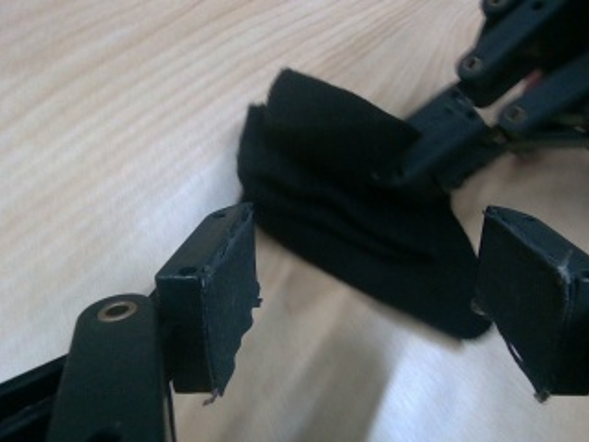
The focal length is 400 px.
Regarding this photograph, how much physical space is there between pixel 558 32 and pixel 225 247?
0.348 feet

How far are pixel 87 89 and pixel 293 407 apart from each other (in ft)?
0.45

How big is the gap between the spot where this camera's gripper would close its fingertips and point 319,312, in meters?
0.03

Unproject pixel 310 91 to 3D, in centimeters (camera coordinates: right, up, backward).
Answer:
(0.6, 4.3, -13.4)

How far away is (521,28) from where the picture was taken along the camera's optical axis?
0.10m

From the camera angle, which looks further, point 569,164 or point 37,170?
point 569,164

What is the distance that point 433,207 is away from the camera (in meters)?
0.14

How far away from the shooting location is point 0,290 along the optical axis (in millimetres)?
112

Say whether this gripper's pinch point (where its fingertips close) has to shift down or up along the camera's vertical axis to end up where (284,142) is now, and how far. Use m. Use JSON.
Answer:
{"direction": "up", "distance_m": 0.032}

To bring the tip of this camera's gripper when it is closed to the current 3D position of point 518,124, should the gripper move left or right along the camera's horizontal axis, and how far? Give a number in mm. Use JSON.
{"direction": "right", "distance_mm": 34}

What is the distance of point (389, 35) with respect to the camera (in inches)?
8.94

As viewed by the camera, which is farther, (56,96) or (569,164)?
(569,164)

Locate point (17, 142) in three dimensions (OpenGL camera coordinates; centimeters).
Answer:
(-9.0, 2.6, -13.9)

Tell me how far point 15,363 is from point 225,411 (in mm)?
52

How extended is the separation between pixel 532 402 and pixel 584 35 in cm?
11.2

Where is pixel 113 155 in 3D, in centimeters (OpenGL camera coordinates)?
(-6.2, 2.2, -14.3)

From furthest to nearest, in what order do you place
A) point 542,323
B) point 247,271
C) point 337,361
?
point 337,361, point 247,271, point 542,323

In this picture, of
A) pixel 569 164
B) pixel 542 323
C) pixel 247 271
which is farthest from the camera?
pixel 569 164

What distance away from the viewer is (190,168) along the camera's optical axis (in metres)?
0.15

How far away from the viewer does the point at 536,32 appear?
101 mm

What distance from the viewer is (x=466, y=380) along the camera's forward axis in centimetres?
12.0

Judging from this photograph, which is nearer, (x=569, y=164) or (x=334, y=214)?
(x=334, y=214)

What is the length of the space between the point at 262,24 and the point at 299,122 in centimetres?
11.0

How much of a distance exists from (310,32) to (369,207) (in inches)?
4.97

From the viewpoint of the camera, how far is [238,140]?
158 millimetres

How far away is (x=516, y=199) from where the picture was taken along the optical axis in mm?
171

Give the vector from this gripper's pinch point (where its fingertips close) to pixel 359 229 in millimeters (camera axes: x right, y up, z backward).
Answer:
(1, 5, -15)
